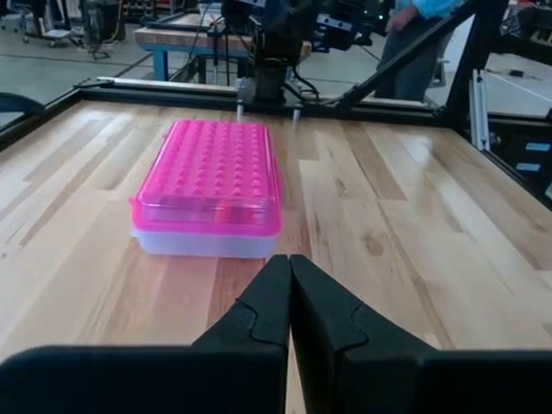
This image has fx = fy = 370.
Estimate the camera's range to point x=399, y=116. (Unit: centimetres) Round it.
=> It's 74 cm away.
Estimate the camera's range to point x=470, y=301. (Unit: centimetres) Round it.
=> It's 32 cm away.
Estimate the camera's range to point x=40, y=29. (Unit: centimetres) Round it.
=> It's 463 cm away.
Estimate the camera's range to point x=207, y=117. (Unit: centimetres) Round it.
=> It's 69 cm away.
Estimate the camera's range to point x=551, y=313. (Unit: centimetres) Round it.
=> It's 32 cm away.
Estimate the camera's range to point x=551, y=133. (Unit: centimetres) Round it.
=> It's 78 cm away.
